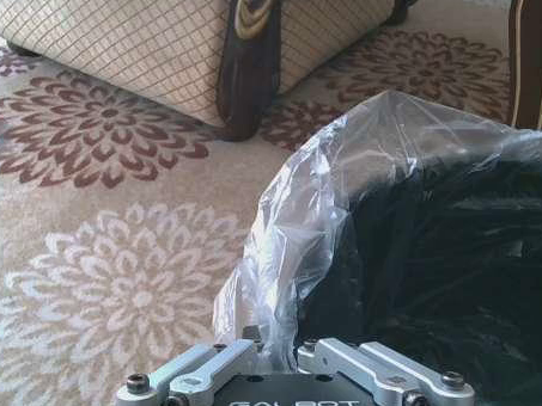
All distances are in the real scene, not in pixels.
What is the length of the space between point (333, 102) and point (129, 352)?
2.548ft

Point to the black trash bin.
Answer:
(468, 293)

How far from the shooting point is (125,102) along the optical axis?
45.00 inches

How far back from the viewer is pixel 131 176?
92.6cm

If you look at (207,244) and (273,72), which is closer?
(207,244)

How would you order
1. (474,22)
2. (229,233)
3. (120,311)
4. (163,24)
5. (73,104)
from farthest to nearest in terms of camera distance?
(474,22), (73,104), (163,24), (229,233), (120,311)

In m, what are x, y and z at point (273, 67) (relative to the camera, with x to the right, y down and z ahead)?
(0.004, -0.282, 0.995)

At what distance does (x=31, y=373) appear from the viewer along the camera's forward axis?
0.602 m

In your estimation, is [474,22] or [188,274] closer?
[188,274]

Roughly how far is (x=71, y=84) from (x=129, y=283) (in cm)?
71.4

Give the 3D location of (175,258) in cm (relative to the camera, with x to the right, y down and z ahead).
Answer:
(-15.7, 9.1, 76.3)

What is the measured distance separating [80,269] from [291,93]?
68.4cm

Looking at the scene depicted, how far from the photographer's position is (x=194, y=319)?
2.211ft

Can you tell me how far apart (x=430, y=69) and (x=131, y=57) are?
31.07 inches

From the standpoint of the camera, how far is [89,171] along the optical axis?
93.7 cm

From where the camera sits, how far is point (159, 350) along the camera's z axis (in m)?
0.635

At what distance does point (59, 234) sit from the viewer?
800 millimetres

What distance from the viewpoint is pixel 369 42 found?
1427 millimetres
